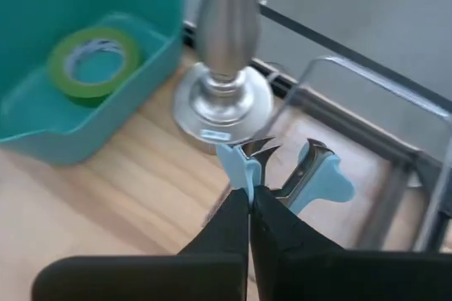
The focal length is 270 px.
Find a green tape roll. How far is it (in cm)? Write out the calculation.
Location: (98, 50)
Edge pixels: (61, 90), (122, 32)
Apparent size = sqrt((122 - 61)**2 + (90 - 32)**2) = 84 px
Real size ~ 11.8 cm
Distance from the camera = focal length * real size / apparent size = 270 * 11.8 / 84 = 37.9 cm
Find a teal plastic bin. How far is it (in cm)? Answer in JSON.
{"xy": [27, 119], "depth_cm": 35.4}
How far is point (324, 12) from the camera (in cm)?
161.1
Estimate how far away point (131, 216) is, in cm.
31.9
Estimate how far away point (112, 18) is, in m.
0.417
